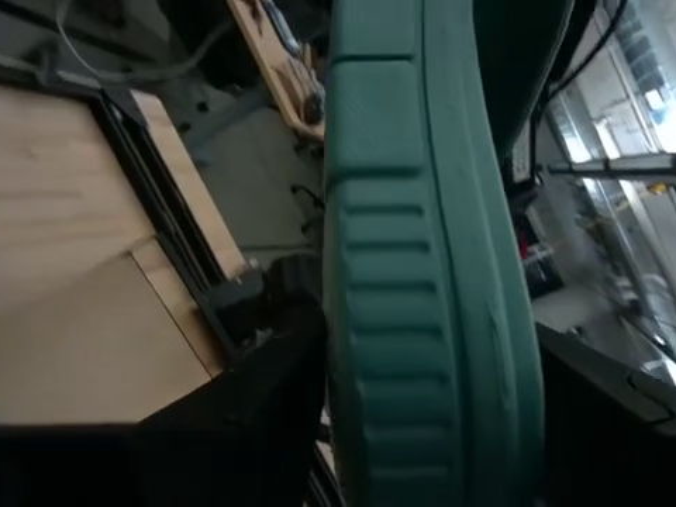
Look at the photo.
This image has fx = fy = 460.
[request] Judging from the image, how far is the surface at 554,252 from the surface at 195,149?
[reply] about 3.87 meters
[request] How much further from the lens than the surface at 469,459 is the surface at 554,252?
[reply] about 4.76 meters
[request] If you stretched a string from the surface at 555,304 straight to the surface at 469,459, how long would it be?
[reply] about 5.41 meters
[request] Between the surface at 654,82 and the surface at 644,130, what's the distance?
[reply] about 0.41 meters
